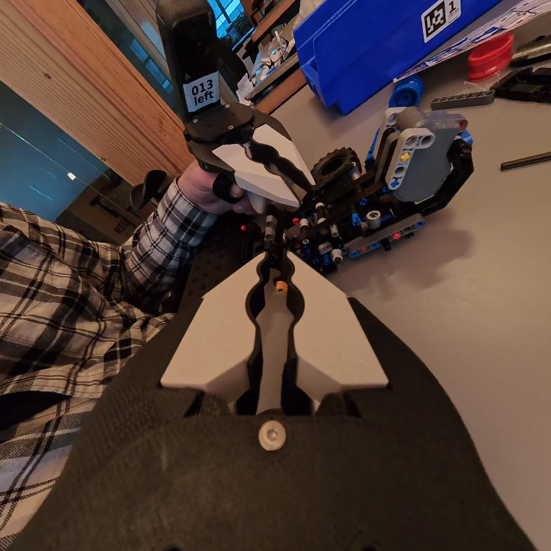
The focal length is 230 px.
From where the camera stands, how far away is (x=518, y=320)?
121 mm

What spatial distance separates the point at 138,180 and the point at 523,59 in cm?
74.8

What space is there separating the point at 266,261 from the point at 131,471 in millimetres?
93

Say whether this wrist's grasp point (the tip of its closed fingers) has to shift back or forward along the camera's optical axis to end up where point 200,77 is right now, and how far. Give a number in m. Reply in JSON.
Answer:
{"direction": "forward", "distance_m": 0.065}

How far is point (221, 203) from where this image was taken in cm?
31.1

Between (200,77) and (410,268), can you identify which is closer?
(410,268)

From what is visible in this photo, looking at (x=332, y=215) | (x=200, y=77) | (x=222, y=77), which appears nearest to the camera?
(x=332, y=215)

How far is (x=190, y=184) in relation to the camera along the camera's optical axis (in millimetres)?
285

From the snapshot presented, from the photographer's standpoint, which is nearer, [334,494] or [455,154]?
[334,494]

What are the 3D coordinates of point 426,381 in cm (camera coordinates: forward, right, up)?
(6.5, 4.2, -3.0)

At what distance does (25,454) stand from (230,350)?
22.0 cm

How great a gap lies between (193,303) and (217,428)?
5.0 cm

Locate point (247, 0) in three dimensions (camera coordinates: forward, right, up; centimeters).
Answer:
(335.1, -40.6, 398.7)

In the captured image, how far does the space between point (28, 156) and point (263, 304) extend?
11.417ft

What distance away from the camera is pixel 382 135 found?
14.2cm

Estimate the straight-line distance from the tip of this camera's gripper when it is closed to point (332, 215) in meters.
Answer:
0.053

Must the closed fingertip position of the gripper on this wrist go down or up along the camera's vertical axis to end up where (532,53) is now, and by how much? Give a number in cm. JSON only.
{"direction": "up", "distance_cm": 17.2}

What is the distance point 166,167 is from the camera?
24.21 inches

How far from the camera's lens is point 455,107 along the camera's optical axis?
227 mm

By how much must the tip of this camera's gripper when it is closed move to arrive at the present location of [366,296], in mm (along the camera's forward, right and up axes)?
(25, 69, -31)

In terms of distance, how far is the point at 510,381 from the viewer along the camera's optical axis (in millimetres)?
111

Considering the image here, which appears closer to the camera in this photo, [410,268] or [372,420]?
[372,420]

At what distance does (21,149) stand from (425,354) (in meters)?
3.559

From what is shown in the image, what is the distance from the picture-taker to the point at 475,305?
13.4cm

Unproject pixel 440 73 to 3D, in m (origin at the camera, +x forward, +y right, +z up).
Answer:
(0.270, 0.193, 0.236)

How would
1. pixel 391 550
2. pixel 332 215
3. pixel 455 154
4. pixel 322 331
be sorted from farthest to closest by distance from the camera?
pixel 332 215, pixel 455 154, pixel 322 331, pixel 391 550

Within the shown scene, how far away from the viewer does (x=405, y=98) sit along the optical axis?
25.9 cm
